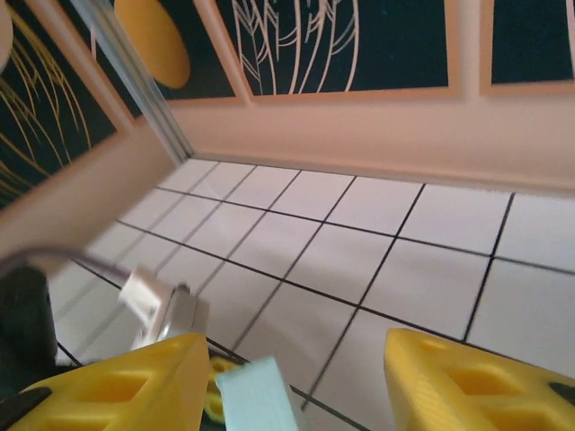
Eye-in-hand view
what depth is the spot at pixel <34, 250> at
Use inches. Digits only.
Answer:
24.5
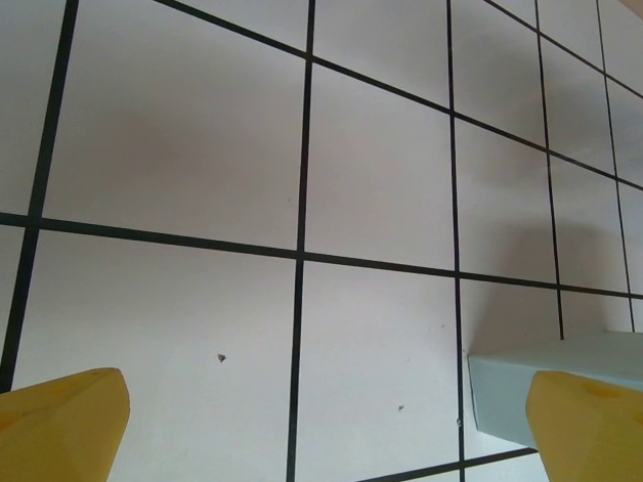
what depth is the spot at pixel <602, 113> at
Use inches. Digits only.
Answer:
13.8
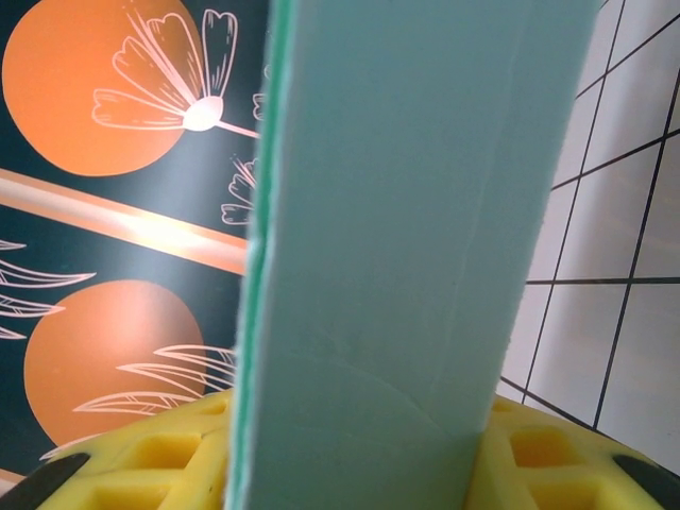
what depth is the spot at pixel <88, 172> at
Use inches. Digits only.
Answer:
20.6
